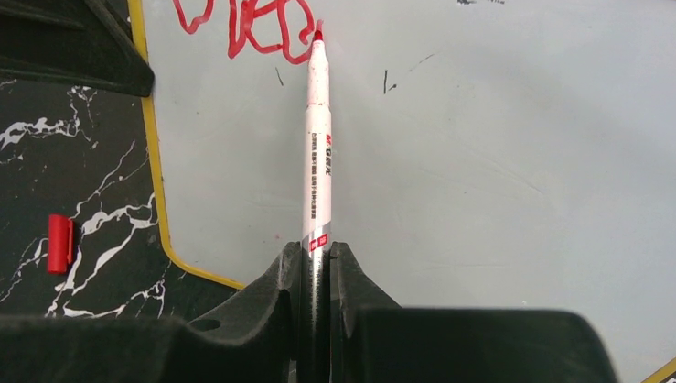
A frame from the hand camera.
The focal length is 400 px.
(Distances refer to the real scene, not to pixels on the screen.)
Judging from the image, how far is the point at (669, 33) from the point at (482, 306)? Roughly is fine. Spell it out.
Fifteen centimetres.
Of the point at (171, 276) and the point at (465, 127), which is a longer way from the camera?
The point at (171, 276).
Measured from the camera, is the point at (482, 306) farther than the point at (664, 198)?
Yes.
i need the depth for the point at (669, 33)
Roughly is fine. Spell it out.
Thirteen centimetres.
